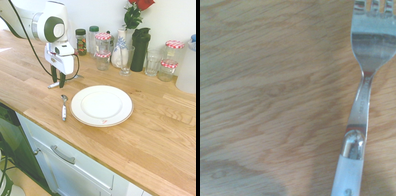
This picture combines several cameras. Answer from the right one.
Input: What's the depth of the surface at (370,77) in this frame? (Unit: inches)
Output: 5.0 inches
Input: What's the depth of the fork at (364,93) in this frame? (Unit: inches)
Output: 5.1 inches
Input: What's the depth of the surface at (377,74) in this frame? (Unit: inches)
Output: 5.6 inches
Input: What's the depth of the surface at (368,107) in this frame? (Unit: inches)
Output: 5.2 inches
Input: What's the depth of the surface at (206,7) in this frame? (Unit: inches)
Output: 5.6 inches
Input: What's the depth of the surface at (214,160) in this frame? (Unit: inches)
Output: 6.0 inches
